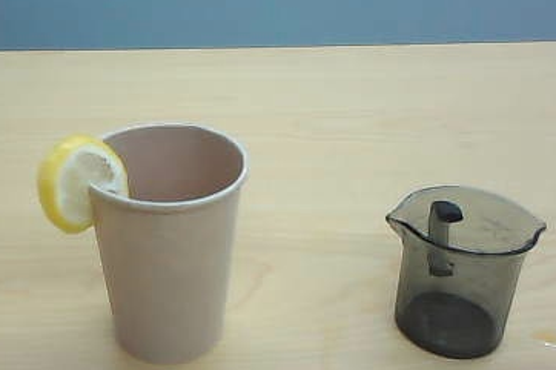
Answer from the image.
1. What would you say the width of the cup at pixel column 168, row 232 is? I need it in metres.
Approx. 0.059 m.
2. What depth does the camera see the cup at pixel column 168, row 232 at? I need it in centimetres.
Approx. 27.8 cm.
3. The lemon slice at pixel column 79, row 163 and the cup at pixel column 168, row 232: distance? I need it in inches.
Approx. 1.8 in.
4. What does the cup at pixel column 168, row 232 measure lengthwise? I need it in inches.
Approx. 4.3 in.
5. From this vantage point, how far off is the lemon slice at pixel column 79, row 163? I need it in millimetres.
Approx. 285 mm.
